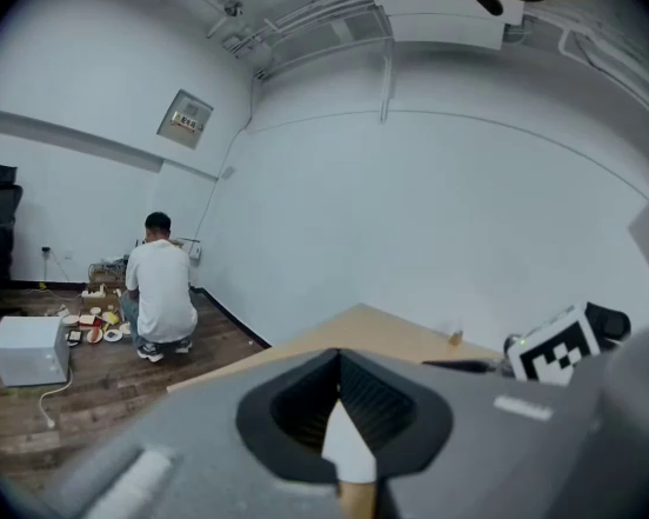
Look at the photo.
(1) What's the range from the camera to the point at (314, 112)?
Solution: Its depth is about 126 cm.
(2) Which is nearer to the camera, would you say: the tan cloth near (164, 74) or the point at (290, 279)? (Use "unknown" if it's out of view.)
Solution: unknown
(3) Quick one: depth of the table near (359, 323)? (Use "unknown" if it's out of view.)
Solution: 71 cm.
